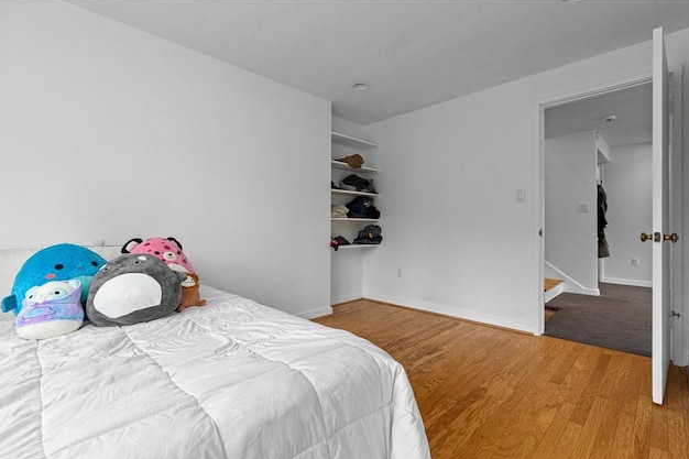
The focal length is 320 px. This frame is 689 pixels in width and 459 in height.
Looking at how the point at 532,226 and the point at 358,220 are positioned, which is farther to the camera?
the point at 358,220

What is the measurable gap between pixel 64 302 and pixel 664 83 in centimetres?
307

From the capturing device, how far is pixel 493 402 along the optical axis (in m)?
1.74

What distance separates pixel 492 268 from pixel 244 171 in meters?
2.44

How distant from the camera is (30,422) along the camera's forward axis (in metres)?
0.62

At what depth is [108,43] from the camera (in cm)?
205

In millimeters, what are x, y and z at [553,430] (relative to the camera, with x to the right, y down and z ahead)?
(961, 929, 1497)

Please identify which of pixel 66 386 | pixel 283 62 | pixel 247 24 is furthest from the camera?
pixel 283 62

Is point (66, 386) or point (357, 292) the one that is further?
point (357, 292)

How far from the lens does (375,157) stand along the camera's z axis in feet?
13.5

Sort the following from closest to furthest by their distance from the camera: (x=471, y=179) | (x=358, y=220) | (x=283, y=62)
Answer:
(x=283, y=62) → (x=471, y=179) → (x=358, y=220)

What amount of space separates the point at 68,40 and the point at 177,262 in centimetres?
151

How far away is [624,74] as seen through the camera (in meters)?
2.38

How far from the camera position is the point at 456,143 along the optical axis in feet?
11.0

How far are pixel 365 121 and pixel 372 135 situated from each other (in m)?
0.20

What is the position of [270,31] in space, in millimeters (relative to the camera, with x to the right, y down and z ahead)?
(-504, -1339, 2196)

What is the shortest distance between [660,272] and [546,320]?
1.77 m

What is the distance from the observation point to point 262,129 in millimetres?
2848

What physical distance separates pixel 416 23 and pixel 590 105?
2.47 meters

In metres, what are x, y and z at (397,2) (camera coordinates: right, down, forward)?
(0.31, -1.33, 1.91)

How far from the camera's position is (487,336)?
2.78 meters

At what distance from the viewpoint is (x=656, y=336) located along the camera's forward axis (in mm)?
1671

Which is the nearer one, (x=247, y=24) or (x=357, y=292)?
(x=247, y=24)
